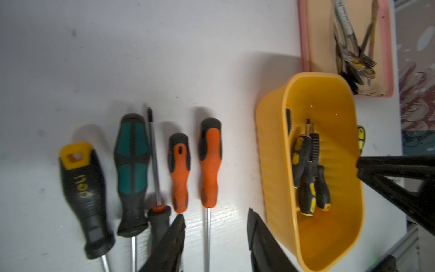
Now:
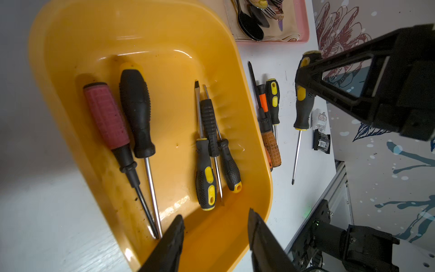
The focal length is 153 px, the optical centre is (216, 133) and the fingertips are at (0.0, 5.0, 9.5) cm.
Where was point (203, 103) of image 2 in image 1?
[312, 135]
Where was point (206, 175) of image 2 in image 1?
[311, 189]
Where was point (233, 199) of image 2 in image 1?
[320, 215]
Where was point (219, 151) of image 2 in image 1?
[317, 173]
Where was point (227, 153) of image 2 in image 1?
[322, 177]
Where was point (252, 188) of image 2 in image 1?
[339, 212]
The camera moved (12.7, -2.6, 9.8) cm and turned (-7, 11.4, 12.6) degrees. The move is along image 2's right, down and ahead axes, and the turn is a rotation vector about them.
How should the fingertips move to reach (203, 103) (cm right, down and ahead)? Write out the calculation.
In image 1: (312, 135)
Lens distortion: small
Without the rotation = (312, 135) rotated by (7, -11.4, -12.6) degrees = (271, 101)
Parallax in x = 271 - 203 = 68 px
Pixels from centre = 271 - 216 = 55 px
Depth = (focal length × move right - pixels from centre × move ahead) / parallax = (153 × 12.7 - 55 × 9.8) / 68 = (1943.1 - 539) / 68 = 1404.1 / 68 = 20.6 cm
Right of the camera ≈ -1.8 cm
Down from the camera ≈ -3.8 cm
From the fingertips = (right, down, depth) - fingertips = (-1.8, -3.8, 20.6) - (0.0, 5.0, 9.5) = (-1.8, -8.8, 11.1) cm
Between the fingers? no
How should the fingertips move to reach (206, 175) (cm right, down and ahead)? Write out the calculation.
In image 1: (311, 189)
Lens distortion: small
Without the rotation = (311, 189) rotated by (7, -11.4, -12.6) degrees = (278, 148)
Parallax in x = 278 - 206 = 72 px
Pixels from centre = 278 - 216 = 62 px
Depth = (focal length × move right - pixels from centre × move ahead) / parallax = (153 × 12.7 - 62 × 9.8) / 72 = (1943.1 - 607.6) / 72 = 1335.5 / 72 = 18.5 cm
Right of the camera ≈ -1.2 cm
Down from the camera ≈ 4.8 cm
From the fingertips = (right, down, depth) - fingertips = (-1.2, 4.8, 18.5) - (0.0, 5.0, 9.5) = (-1.2, -0.2, 9.0) cm
Between the fingers? no
